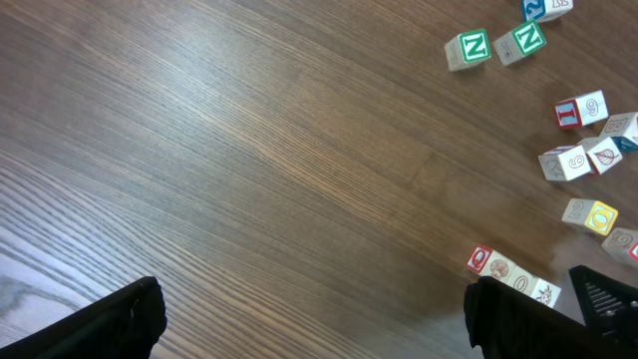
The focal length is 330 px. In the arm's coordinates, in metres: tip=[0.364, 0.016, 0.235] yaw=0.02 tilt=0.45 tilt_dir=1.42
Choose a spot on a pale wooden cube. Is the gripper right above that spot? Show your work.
Pale wooden cube: at (565, 166)
Spot straight below the gripper: (298, 208)
Error right in the picture ≈ 0.276 m
Error up in the picture ≈ 0.047 m
Picture right, in the arm's axes = (cos(yaw), sin(yaw)) = (cos(0.02), sin(0.02)) = (1.000, 0.020)
Picture up, in the arm's axes = (-sin(yaw), cos(yaw)) = (-0.020, 1.000)
Move = error right × picture right + error up × picture up = 0.276 × (1.000, 0.020) + 0.047 × (-0.020, 1.000) = (0.275, 0.053) m
New position = tip + move = (0.364, 0.016) + (0.275, 0.053) = (0.639, 0.069) m
Length of the move = √(0.275² + 0.053²) = 0.280 m
Lined up (within 0.02 m)? 0.280 ≥ 0.02, so no
